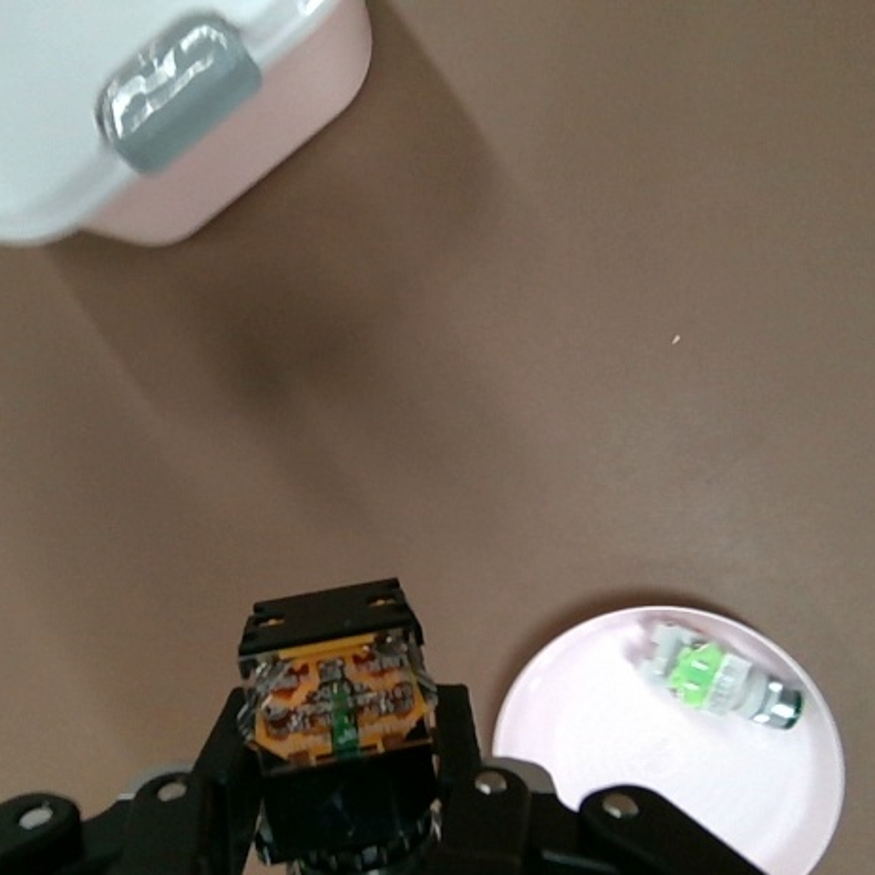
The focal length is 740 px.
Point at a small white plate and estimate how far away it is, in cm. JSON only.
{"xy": [584, 714], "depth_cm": 42.5}
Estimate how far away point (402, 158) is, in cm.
42.8
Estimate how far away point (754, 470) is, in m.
0.405
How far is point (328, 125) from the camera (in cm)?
43.4
